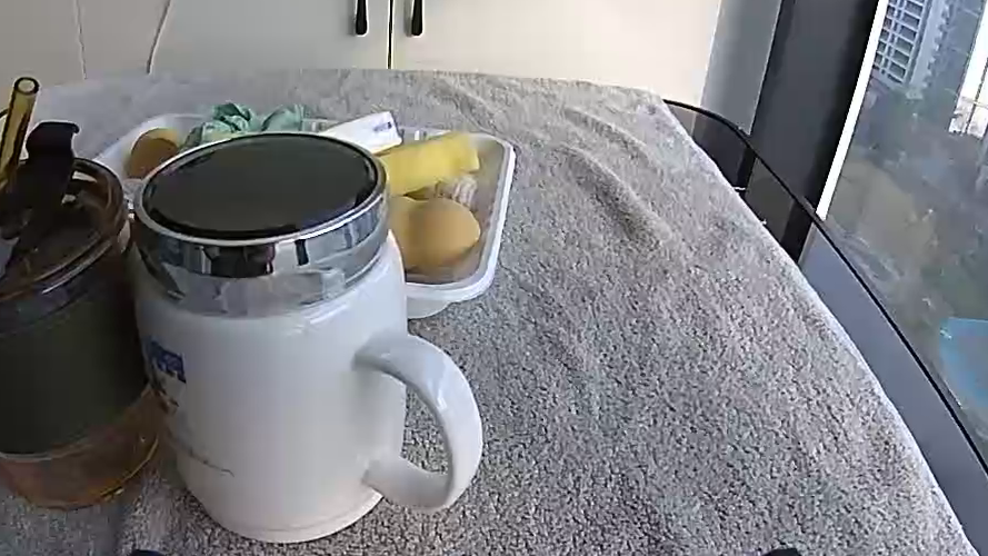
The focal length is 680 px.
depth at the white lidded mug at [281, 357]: 17.9 cm
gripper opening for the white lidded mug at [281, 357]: 7.9 cm
